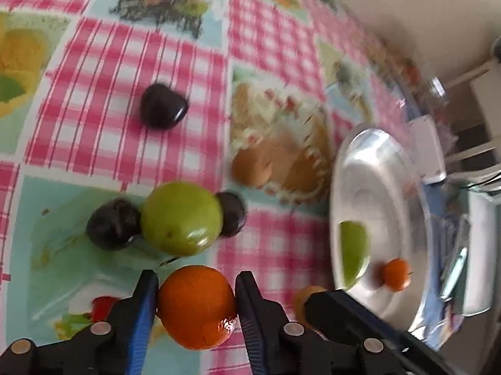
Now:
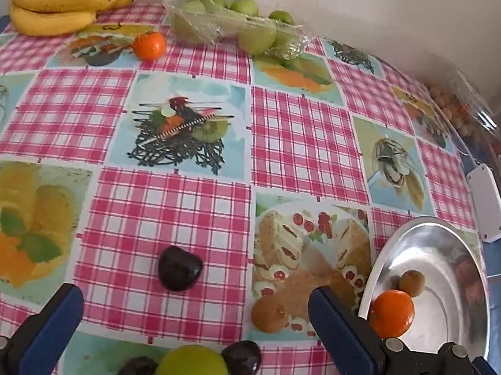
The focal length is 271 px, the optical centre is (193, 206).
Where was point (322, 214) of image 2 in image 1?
[289, 98]
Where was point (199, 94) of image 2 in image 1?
out of view
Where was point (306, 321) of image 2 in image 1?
[280, 187]
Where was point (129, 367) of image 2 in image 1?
[105, 210]
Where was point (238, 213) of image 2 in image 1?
[216, 75]
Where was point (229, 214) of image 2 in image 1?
[208, 74]
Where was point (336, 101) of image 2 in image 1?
[303, 19]
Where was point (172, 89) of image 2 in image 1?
out of view
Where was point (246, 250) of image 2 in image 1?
[223, 107]
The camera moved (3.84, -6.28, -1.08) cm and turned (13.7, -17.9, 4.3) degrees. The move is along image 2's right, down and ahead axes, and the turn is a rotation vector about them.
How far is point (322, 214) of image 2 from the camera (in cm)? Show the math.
Same point in image 1: (289, 98)
Lens distortion: too large to triangulate
Estimated depth ≈ 21.3 cm
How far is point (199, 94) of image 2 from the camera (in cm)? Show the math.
Same point in image 1: out of view, so can't triangulate
Estimated depth ≈ 25.6 cm
